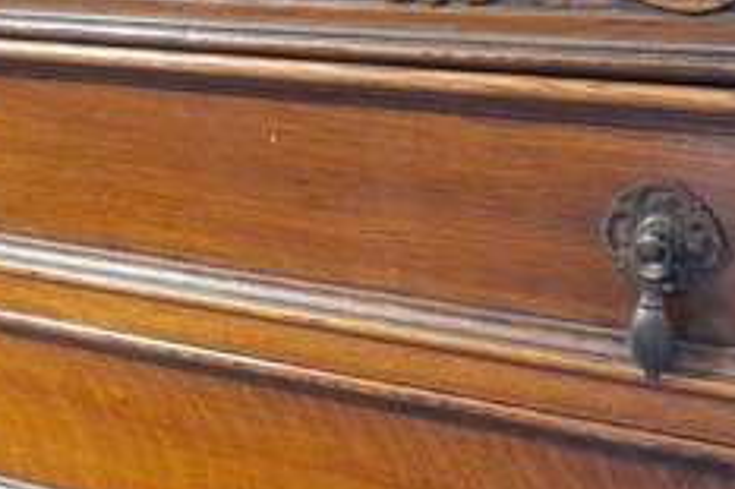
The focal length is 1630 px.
Input: Determine the physical width of the brass drawer pull at (660, 260). Answer in a sentence.
Output: The physical width of the brass drawer pull at (660, 260) comes out to 0.048 meters.
Input: Give me the longest visible dimension of the brass drawer pull at (660, 260). Answer in a sentence.
Output: The length of the brass drawer pull at (660, 260) is about 0.083 meters.
Input: Estimate the distance from the camera to the brass drawer pull at (660, 260). Answer in a sentence.
Output: The z-distance from the camera to the brass drawer pull at (660, 260) is 0.699 meters.
